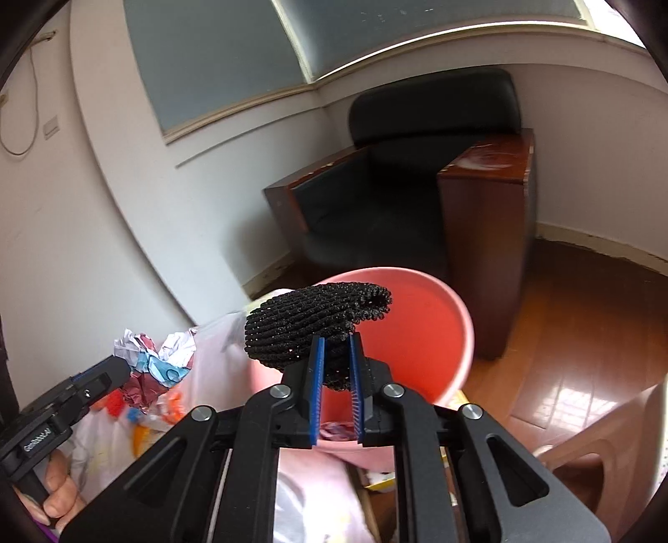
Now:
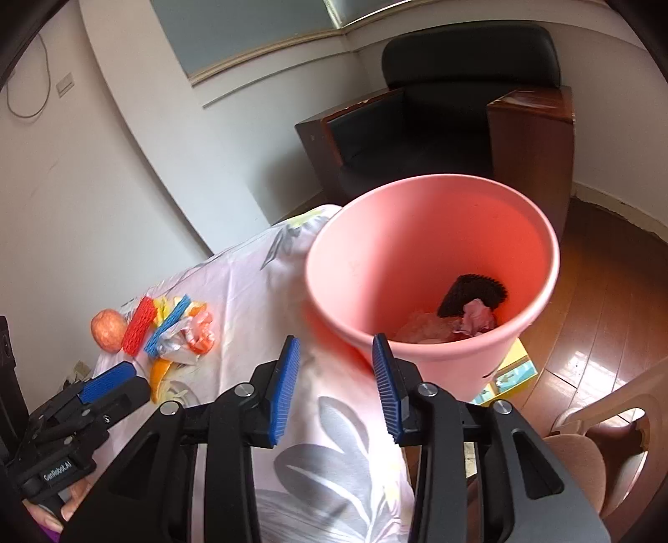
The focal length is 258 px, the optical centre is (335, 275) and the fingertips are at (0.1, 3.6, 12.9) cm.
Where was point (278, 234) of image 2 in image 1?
[236, 320]
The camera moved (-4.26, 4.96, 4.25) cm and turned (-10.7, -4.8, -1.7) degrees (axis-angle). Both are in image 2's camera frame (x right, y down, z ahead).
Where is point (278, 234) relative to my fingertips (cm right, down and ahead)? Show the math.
Match in image 1: (236, 320)
Lens distortion: too large to triangulate
Depth ≈ 34.3 cm
Right of the camera ≈ -7.7 cm
Down from the camera ≈ -5.7 cm
From the fingertips = (right, down, depth) - fingertips = (-7.7, -5.7, 34.3) - (0.1, 3.6, 12.9) = (-7.8, -9.3, 21.4) cm
Between the fingers? no
